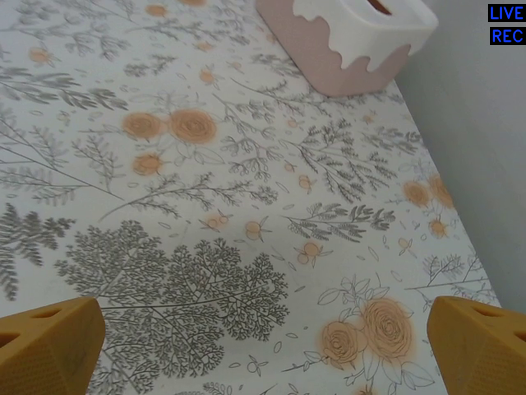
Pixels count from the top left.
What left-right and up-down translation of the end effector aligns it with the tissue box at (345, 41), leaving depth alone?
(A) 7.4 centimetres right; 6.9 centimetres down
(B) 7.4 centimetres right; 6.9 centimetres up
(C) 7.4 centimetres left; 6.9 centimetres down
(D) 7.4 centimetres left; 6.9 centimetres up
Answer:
(B)
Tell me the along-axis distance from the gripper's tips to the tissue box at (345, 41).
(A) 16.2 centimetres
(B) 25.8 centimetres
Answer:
(B)
